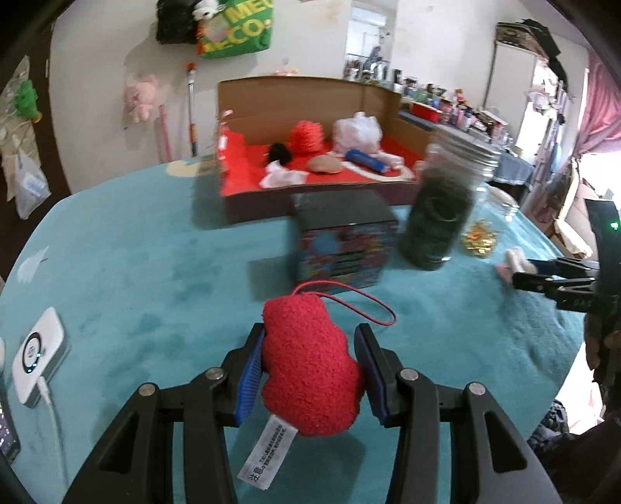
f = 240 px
The estimated depth of the point at x=297, y=100 from the camera is 36.0 cm.
The distance between the camera and the point at x=332, y=184 comes out to 22.0 cm.
distance from the point at x=297, y=100 to the point at x=141, y=321 is roughly 42.6 cm
The point at x=351, y=77 and the point at x=141, y=321 differ in depth, and the closer of them is the point at x=141, y=321.
The range from the camera to the point at x=207, y=355 is 13.6 cm.
Of the point at x=457, y=104 and the point at x=331, y=403, the one sitting further away is the point at x=457, y=104.
